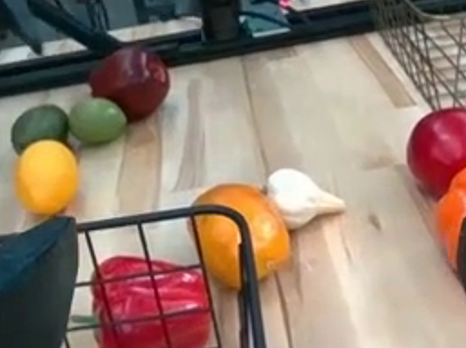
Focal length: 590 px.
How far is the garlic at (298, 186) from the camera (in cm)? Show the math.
Real size ≈ 4.3 cm
Endpoints: (287, 169), (317, 216)
Size in pixels = √((317 − 287)² + (216 − 169)²) = 56 px
Distance from the camera = focal length × real size / size in pixels = 590 × 4.3 / 56 = 45.3 cm
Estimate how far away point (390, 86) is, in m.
0.63
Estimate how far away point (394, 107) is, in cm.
59.4
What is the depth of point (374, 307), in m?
0.39
